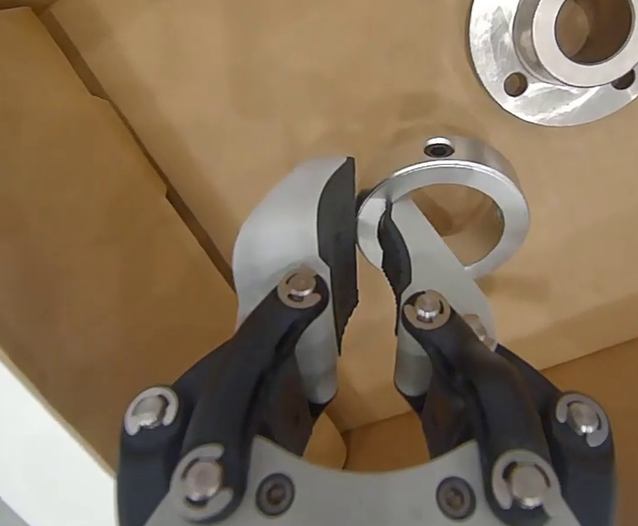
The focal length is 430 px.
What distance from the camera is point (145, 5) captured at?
129 millimetres

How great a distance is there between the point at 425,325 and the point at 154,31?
0.124 meters

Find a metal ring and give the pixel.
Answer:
[473, 162]

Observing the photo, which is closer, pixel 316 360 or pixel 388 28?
pixel 316 360

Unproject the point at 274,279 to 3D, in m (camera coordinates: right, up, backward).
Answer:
(-0.009, -0.003, -0.087)

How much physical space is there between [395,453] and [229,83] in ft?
0.509

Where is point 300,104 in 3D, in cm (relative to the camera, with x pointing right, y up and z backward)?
(-0.6, 5.1, -13.4)

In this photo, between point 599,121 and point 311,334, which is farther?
point 599,121

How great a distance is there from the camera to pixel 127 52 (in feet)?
0.450

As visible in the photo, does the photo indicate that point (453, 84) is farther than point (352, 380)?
No

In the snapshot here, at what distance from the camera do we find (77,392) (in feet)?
0.407

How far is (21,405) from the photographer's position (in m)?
0.229

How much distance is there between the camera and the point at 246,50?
0.424 feet

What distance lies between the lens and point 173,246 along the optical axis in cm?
15.1

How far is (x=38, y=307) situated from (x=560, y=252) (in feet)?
0.521

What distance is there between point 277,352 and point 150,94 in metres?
0.108

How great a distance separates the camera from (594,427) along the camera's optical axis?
72mm

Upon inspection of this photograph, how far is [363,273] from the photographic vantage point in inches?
6.20
